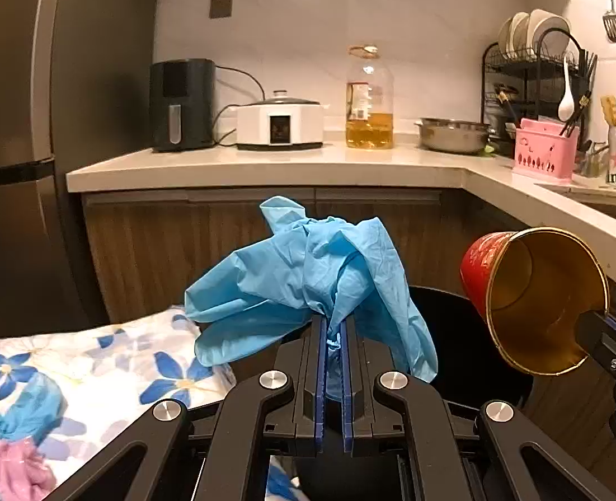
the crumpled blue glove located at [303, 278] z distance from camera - 11.8 centimeters.
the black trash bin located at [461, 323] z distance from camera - 34.0 centimeters.
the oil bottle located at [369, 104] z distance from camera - 97.0 centimeters.
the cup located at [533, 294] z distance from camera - 16.4 centimeters.
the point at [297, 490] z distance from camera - 25.4 centimeters.
